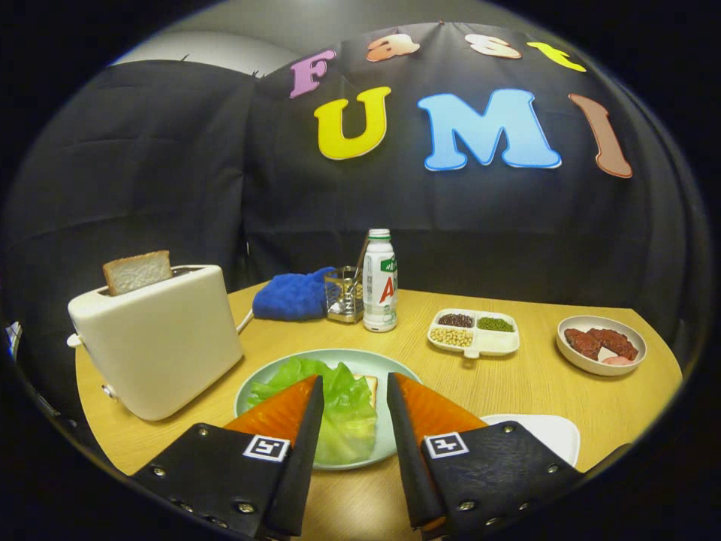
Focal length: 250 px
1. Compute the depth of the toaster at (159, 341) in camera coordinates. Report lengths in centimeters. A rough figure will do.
19 centimeters.
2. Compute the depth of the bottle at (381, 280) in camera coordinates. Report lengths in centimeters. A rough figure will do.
42 centimeters.
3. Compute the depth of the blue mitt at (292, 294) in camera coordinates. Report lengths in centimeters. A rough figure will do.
50 centimeters.
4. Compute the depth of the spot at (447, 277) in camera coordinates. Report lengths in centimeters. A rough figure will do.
62 centimeters.
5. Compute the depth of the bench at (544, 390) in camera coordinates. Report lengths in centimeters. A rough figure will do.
22 centimeters.
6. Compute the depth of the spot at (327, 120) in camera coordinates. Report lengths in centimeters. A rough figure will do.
72 centimeters.
